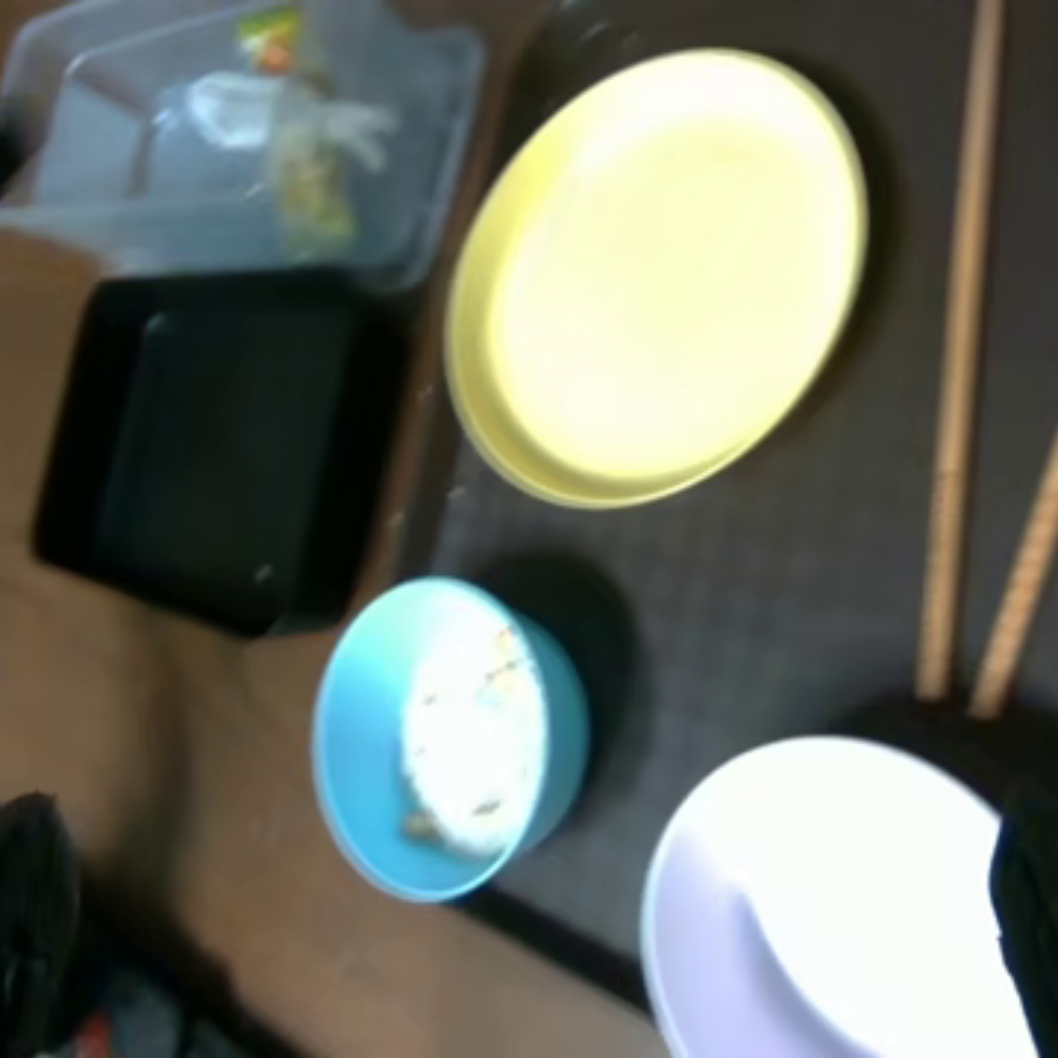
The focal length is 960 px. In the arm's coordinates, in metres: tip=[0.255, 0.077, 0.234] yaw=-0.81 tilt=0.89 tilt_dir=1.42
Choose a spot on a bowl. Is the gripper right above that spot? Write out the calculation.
Bowl: at (436, 612)
Where the gripper would land: (973, 798)
Error right in the image ~ -0.202 m
Error up in the image ~ 0.066 m
Image right, in the arm's axes = (cos(yaw), sin(yaw)) = (cos(-0.81), sin(-0.81)) = (0.689, -0.724)
Image up, in the arm's axes = (-sin(yaw), cos(yaw)) = (0.724, 0.689)
Move = error right * image right + error up * image up = -0.202 * (0.689, -0.724) + 0.066 * (0.724, 0.689) = (-0.091, 0.192) m
New position = tip + move = (0.255, 0.077) + (-0.091, 0.192) = (0.164, 0.269) m
Length of the move = sqrt((-0.091)**2 + 0.192**2) = 0.212 m
Lined up (within 0.02 m)? 0.212 >= 0.02, so no
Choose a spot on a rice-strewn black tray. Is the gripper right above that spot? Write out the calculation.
Rice-strewn black tray: at (730, 598)
Where the gripper would land: (973, 798)
Error right in the image ~ -0.086 m
Error up in the image ~ 0.066 m
Image right, in the arm's axes = (cos(yaw), sin(yaw)) = (cos(-0.81), sin(-0.81)) = (0.689, -0.724)
Image up, in the arm's axes = (-sin(yaw), cos(yaw)) = (0.724, 0.689)
Move = error right * image right + error up * image up = -0.086 * (0.689, -0.724) + 0.066 * (0.724, 0.689) = (-0.011, 0.108) m
New position = tip + move = (0.255, 0.077) + (-0.011, 0.108) = (0.244, 0.185) m
Length of the move = sqrt((-0.011)**2 + 0.108**2) = 0.109 m
Lined up (within 0.02 m)? 0.109 >= 0.02, so no
